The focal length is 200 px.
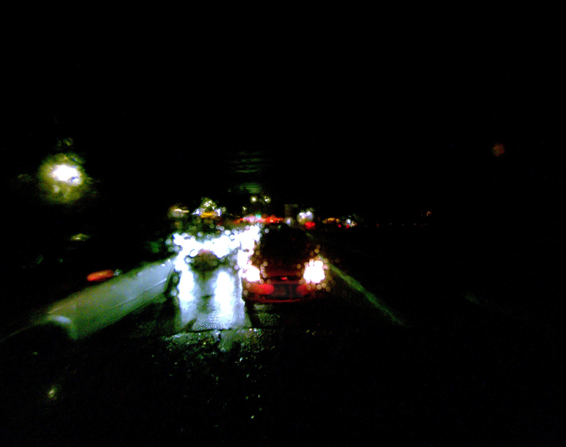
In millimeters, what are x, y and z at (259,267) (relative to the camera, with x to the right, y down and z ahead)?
(-477, 808, 3861)

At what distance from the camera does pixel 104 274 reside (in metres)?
2.61

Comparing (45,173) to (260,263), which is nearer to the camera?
(260,263)

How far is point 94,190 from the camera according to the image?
12.7 meters

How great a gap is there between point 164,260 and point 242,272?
173 cm

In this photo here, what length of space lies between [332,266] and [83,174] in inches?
669

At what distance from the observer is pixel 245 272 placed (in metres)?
3.84

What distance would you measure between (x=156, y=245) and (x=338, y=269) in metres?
5.14

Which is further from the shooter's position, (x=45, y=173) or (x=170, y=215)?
(x=170, y=215)

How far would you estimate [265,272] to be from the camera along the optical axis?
361 centimetres

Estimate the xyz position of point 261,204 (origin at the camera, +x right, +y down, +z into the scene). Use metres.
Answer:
(-8.86, -8.39, 79.67)

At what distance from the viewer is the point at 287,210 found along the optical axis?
4187cm

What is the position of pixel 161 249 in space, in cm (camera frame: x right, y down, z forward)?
(-269, 52, 435)

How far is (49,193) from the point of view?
10.2 meters

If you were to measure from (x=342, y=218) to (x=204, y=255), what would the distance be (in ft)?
186

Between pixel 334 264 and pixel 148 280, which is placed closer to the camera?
pixel 148 280

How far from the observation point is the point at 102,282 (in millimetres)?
2546

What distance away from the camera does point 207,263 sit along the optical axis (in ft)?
26.4

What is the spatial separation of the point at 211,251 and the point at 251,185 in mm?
10367

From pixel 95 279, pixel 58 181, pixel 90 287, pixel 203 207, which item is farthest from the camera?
pixel 203 207

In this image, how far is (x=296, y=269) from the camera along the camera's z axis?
3.71 metres

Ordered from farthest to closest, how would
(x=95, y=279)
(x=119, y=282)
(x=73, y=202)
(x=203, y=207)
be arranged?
(x=203, y=207) → (x=73, y=202) → (x=119, y=282) → (x=95, y=279)

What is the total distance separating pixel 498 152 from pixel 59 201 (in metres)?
17.0
